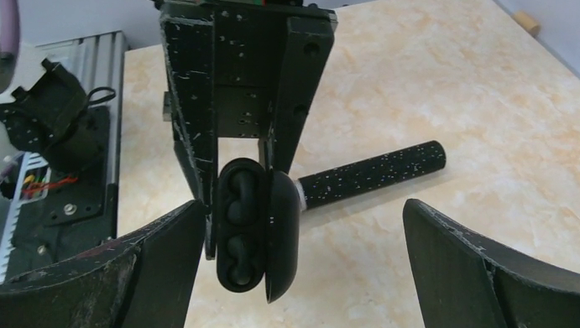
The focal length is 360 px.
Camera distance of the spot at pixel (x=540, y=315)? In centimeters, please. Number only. 5.9
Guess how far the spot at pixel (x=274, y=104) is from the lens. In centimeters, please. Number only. 18.4
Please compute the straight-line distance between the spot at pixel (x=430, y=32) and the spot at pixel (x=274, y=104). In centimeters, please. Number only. 56.0
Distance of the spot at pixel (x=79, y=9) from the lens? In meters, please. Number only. 0.665
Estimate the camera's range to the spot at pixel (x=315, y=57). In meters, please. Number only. 0.165
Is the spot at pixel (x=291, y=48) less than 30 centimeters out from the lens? Yep.
